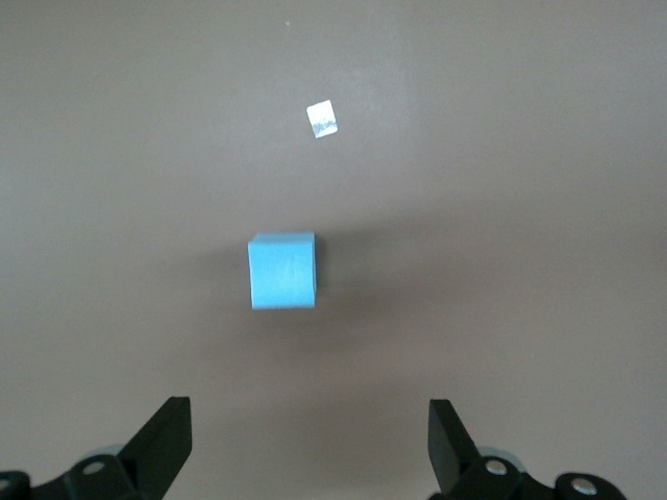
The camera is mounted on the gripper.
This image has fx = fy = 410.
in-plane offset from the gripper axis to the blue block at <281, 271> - Left by 4 centimetres / up by 3 centimetres.
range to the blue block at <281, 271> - 38 centimetres.
